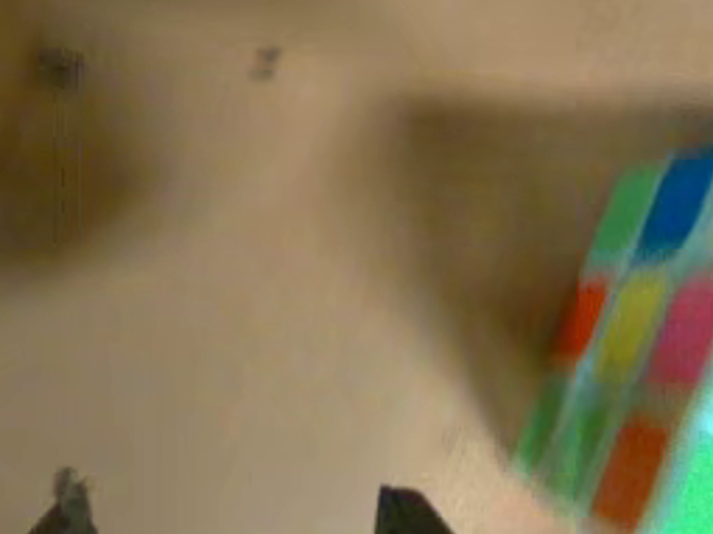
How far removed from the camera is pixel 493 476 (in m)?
0.17

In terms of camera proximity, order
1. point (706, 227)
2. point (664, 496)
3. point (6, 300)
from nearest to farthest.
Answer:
1. point (664, 496)
2. point (706, 227)
3. point (6, 300)

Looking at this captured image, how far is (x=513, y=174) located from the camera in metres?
0.17

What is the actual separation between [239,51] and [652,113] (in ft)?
0.23

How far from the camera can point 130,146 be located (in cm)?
15.8

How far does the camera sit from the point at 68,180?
0.16 meters

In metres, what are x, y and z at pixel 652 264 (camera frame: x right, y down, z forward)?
(0.042, -0.001, 0.141)

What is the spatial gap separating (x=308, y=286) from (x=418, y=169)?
29mm

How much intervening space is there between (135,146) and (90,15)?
2.5 centimetres

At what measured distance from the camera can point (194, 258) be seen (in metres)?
0.16

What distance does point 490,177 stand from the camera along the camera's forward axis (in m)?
0.17

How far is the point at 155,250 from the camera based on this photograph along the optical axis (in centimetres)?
15.8

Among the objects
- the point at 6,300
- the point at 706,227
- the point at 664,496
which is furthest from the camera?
the point at 6,300

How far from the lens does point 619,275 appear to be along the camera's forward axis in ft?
0.50

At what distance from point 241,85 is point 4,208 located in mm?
48

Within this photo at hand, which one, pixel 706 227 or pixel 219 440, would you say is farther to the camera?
pixel 219 440

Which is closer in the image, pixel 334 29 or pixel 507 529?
pixel 334 29

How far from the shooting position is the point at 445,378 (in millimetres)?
165

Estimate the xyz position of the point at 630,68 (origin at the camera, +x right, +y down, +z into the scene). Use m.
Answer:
(0.035, -0.026, 0.122)

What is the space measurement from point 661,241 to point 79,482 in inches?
4.01

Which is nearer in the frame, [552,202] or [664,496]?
[664,496]

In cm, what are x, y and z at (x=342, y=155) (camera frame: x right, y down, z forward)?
(-0.3, -2.0, 16.4)
